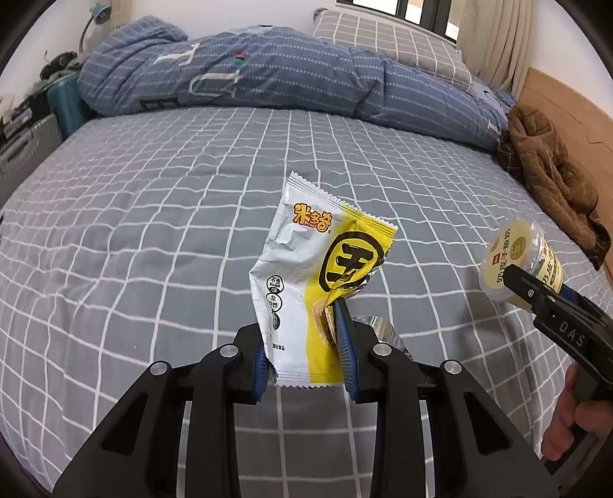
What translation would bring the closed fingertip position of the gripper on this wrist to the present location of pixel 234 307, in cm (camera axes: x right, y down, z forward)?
(-5.6, 1.0, 5.1)

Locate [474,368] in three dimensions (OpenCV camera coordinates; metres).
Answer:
(0.159, 0.109, 0.156)

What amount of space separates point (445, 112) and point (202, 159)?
69.5cm

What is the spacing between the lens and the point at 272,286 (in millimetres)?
110

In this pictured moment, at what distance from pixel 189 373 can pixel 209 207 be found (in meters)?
0.221

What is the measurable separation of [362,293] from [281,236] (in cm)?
11.8

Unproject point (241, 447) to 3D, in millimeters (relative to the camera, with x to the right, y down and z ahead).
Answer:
(-41, 127, 110)

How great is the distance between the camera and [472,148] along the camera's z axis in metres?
0.678

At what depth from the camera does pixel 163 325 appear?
156 mm

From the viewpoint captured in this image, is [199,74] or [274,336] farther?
[199,74]

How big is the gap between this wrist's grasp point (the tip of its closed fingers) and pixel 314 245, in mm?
40

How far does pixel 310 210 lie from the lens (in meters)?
0.118

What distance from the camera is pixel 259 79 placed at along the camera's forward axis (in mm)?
488

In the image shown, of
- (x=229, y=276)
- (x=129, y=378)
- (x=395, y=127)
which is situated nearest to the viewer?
(x=129, y=378)

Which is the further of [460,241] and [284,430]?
[460,241]

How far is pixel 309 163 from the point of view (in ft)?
1.185

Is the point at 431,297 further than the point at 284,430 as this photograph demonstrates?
Yes

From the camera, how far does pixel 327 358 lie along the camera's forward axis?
101 millimetres

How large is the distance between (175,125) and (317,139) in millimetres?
352

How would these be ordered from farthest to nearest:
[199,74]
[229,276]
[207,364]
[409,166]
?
[199,74] → [409,166] → [229,276] → [207,364]

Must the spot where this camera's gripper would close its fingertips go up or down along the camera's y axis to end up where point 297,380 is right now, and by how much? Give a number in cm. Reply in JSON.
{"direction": "down", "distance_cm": 2.1}

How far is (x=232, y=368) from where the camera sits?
6.9 cm

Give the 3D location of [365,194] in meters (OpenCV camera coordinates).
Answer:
(0.086, -0.081, 0.316)

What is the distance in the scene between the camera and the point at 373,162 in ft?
1.324

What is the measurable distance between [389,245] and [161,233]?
0.717 feet

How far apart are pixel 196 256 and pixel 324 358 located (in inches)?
6.26

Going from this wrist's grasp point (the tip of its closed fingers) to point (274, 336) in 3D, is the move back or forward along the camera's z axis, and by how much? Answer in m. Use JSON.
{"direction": "back", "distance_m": 0.033}
